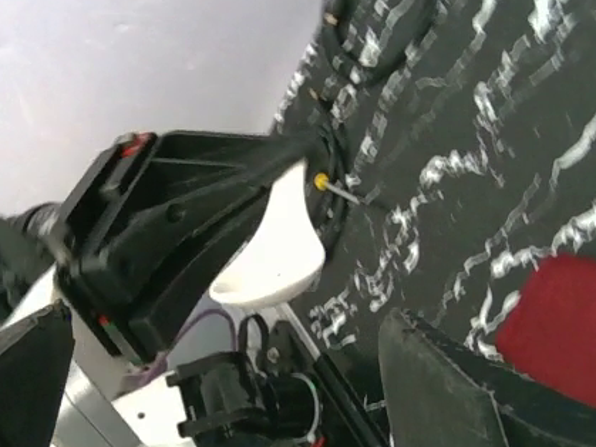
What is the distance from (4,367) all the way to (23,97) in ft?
1.845

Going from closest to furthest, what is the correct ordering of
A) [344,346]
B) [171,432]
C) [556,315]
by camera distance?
[556,315] < [171,432] < [344,346]

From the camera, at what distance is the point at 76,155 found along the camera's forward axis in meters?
0.659

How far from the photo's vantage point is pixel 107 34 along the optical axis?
0.602m

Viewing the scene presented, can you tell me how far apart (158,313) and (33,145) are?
44.8cm

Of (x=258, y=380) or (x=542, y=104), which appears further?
(x=258, y=380)

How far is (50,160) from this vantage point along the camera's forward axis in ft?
2.126

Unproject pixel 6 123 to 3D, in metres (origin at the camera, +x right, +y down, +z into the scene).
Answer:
(-0.294, -0.101, 0.604)

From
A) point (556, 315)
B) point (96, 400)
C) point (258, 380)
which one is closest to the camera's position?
point (96, 400)

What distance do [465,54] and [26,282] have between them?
1.314 ft

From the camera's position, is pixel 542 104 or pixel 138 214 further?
pixel 542 104

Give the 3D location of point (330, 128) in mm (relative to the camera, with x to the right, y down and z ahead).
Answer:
(33, -98, 650)

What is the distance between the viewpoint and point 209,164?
28.5 centimetres

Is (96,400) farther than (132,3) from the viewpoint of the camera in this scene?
No

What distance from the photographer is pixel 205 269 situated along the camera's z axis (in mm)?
274

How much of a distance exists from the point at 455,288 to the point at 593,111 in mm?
162

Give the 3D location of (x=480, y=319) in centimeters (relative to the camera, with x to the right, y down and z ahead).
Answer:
(13.8, 7.4, 48.0)

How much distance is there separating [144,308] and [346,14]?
488 mm

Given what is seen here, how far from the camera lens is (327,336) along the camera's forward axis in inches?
24.15

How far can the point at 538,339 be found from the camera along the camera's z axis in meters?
0.410

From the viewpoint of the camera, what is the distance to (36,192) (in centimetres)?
66.1

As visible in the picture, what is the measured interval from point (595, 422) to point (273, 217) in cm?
18.7

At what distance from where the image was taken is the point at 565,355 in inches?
15.60
